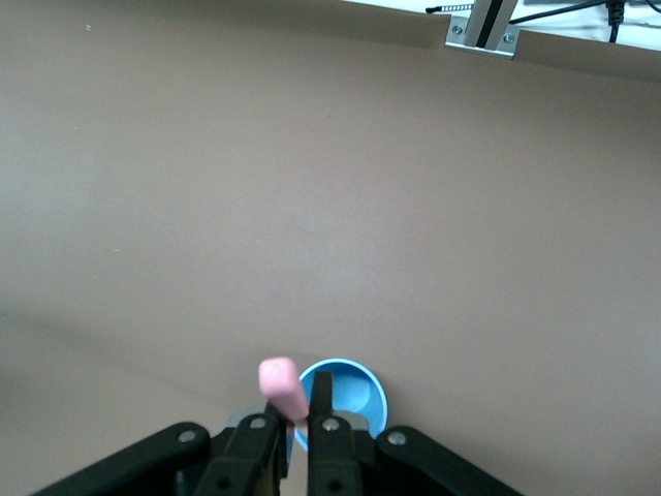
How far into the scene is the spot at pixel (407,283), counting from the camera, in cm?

The spot at pixel (407,283) sits about 42.9 cm away.

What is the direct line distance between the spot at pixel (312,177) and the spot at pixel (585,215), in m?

I'd say 0.298 m.

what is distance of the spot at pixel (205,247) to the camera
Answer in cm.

Depth: 46.1 cm.

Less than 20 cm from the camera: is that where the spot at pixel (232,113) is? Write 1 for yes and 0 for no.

0

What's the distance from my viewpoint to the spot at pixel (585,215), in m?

0.422 m or so.

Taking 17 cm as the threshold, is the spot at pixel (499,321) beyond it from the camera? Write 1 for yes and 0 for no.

1

